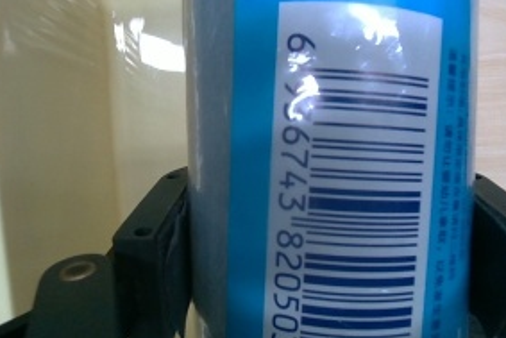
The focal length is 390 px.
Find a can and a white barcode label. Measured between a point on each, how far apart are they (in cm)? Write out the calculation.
Can: at (331, 74), depth ≈ 6.1 cm
White barcode label: at (358, 49), depth ≈ 6.1 cm
Offset in the image plane ≈ 0.6 cm
Depth offset = 6.1 - 6.1 = 0.0 cm
Distance = √(offset in the image plane² + depth offset²) = √(0.6² + 0.0²) = 0.6 cm
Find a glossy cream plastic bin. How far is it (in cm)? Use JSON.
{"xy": [70, 88], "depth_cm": 22.2}
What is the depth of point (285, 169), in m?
0.063
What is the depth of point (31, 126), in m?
0.180
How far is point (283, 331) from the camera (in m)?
0.066
